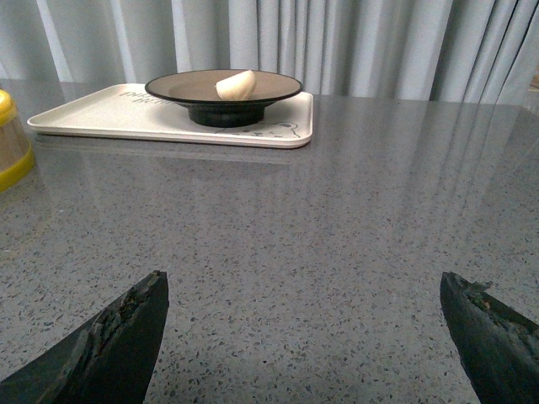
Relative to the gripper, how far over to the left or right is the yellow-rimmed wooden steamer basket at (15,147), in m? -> left: 0.256 m
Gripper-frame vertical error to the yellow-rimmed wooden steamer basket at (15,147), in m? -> down: 0.043 m
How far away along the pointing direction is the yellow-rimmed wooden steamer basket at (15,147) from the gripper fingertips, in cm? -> approx. 23.1 cm
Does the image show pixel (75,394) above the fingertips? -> no
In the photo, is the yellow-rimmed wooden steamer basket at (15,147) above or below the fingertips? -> above
